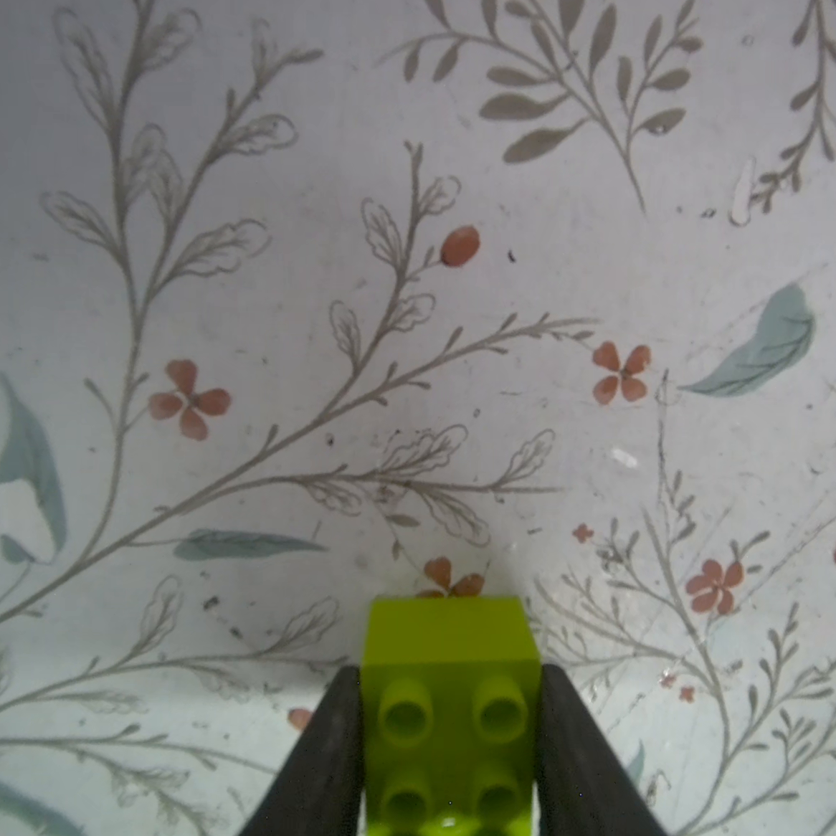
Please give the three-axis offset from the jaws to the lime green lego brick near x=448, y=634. I'd say 0.2 cm left, 1.6 cm up and 0.1 cm back.
